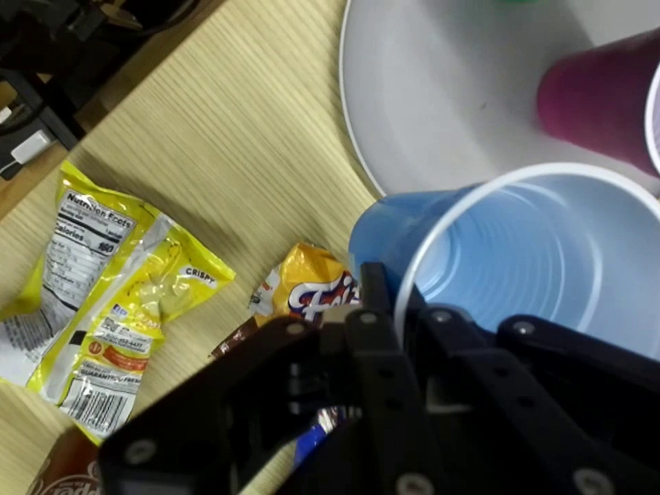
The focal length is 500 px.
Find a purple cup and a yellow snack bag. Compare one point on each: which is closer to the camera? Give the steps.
Purple cup: pixel (632, 93), depth: about 24.3 cm
Yellow snack bag: pixel (124, 272), depth: about 32.2 cm
Depths: 24.3 < 32.2
Closer: purple cup
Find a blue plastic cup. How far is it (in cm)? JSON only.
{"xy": [549, 243], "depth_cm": 18.2}
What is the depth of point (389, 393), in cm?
9.2
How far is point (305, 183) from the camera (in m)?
0.352
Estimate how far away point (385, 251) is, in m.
0.173
